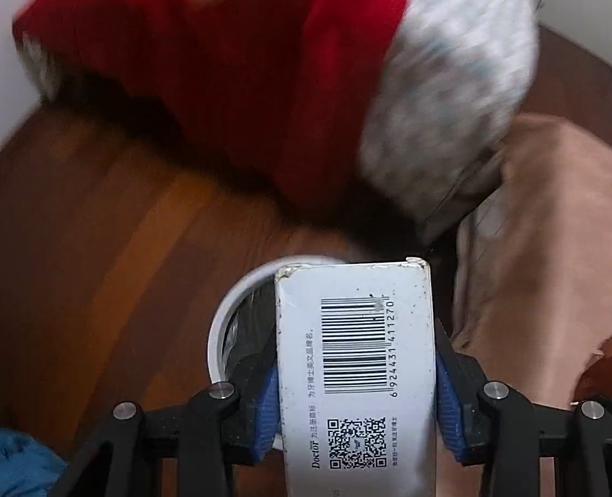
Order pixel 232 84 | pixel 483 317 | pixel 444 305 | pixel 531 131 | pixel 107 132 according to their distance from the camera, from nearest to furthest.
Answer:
pixel 483 317
pixel 531 131
pixel 232 84
pixel 444 305
pixel 107 132

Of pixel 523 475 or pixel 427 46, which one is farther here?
pixel 427 46

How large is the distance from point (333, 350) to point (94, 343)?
2.516ft

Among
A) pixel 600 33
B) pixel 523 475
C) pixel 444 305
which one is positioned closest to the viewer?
pixel 523 475

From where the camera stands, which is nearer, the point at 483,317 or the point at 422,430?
the point at 422,430

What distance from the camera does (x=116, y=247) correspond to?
74.3 cm

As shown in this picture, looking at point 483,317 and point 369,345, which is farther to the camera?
point 483,317

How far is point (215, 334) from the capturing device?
39.1 cm

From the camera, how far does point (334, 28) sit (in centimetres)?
39.6

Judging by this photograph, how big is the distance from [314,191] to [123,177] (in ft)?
1.868

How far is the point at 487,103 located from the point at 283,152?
1.244 ft

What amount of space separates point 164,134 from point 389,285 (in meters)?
0.990

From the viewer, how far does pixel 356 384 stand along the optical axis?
8.6cm

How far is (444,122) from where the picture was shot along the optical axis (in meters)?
0.421

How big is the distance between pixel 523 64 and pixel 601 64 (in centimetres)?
221.6

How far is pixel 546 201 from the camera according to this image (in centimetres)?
31.7

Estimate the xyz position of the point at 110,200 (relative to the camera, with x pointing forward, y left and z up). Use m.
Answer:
(0.804, 0.540, 0.123)

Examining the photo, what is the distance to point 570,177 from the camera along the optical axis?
30.6 centimetres

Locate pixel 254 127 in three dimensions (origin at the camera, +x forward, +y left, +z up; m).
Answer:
(0.614, 0.103, 0.230)

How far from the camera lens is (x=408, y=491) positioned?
77 millimetres

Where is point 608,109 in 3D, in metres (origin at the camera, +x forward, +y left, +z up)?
(1.105, -1.553, 0.737)

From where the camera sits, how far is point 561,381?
0.679 ft

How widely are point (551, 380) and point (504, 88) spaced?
370 millimetres
